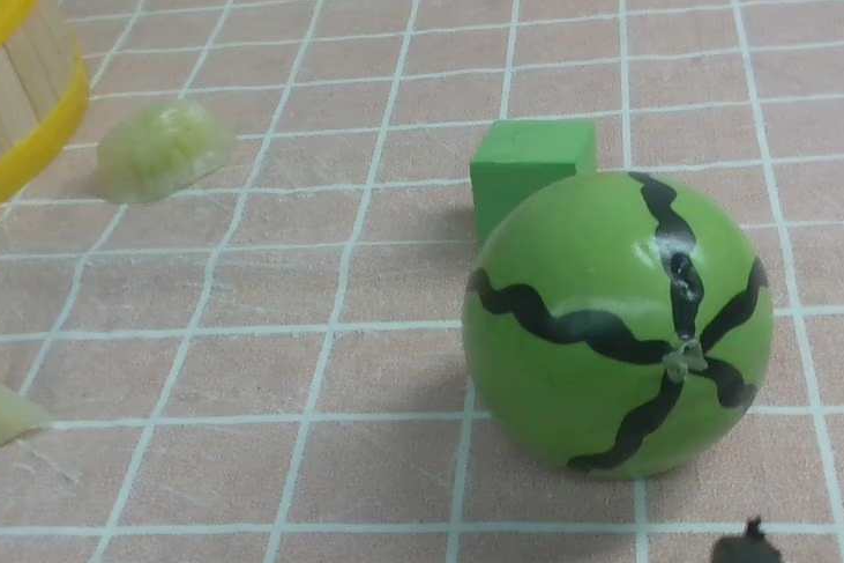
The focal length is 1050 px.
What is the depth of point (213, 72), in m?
0.48
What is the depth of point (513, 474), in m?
0.28
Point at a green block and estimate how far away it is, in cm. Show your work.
Location: (531, 163)
Edges: (472, 195), (583, 120)
Apparent size = √((583 - 472)² + (195 - 120)²) = 134 px
Real size ≈ 4.4 cm
Distance = focal length · real size / apparent size = 1050 · 4.4 / 134 = 34.5 cm
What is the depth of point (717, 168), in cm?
37.1
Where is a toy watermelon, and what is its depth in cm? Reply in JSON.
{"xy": [617, 325], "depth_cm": 22.8}
